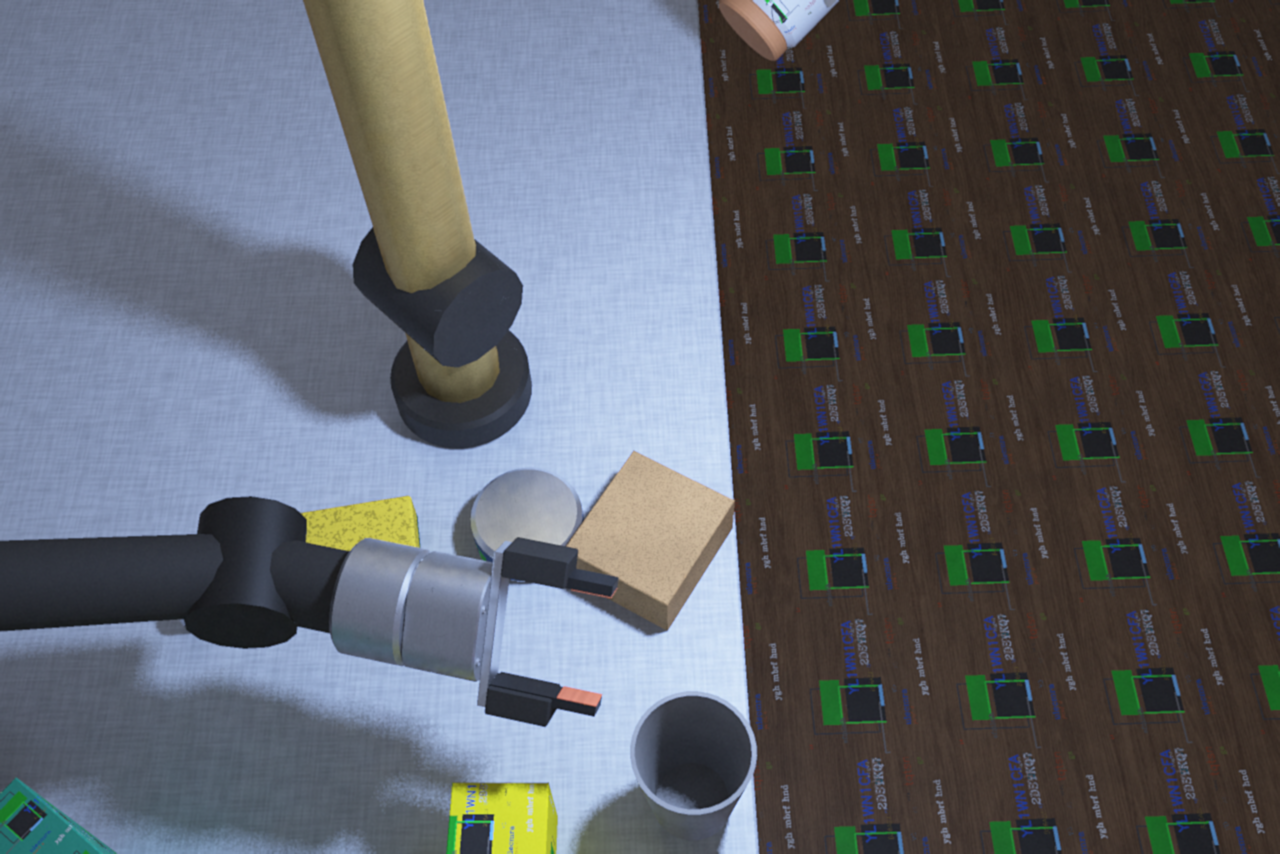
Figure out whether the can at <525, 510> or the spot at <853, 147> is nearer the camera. The can at <525, 510>
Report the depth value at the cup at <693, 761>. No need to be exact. 930 millimeters
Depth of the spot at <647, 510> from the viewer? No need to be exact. 993 millimeters
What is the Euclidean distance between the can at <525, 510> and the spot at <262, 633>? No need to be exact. 239 millimeters
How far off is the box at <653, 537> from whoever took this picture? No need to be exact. 980 millimeters
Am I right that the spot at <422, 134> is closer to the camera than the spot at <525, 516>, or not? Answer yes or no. Yes
